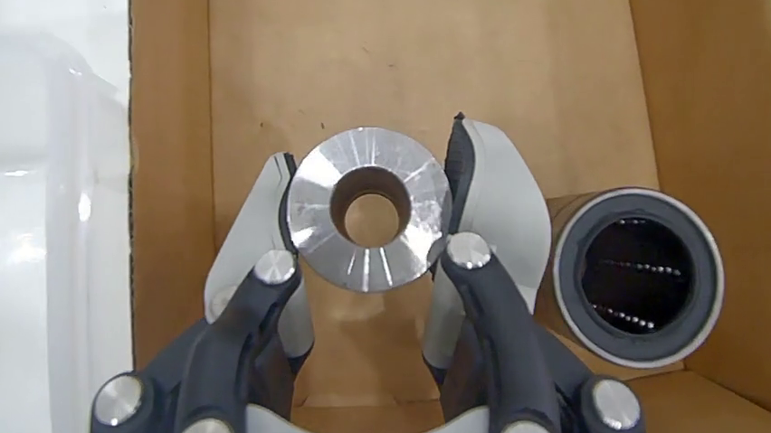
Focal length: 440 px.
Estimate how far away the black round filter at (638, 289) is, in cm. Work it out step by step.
True size ~ 5.0 cm
Endpoints: (638, 188), (638, 366)
Size in pixels = 366 - 188 = 178 px
Depth = focal length * true size / size in pixels = 440 * 5.0 / 178 = 12.4 cm
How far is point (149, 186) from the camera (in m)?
0.136
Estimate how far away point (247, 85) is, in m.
0.197
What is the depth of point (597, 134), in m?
0.196
